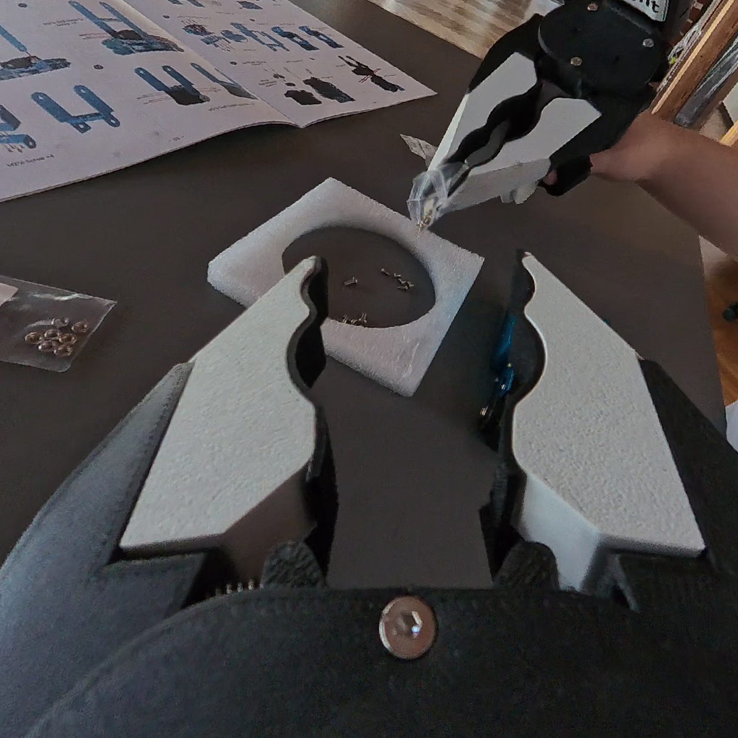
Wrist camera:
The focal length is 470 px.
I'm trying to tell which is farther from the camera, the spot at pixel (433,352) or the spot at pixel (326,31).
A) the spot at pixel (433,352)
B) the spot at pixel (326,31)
B
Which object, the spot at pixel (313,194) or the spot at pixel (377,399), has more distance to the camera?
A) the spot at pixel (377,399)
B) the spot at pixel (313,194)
B
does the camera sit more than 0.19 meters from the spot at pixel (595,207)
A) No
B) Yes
B
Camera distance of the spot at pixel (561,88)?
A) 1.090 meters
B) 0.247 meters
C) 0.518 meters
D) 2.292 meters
B
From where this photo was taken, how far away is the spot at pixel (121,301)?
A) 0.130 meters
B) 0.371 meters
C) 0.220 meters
C
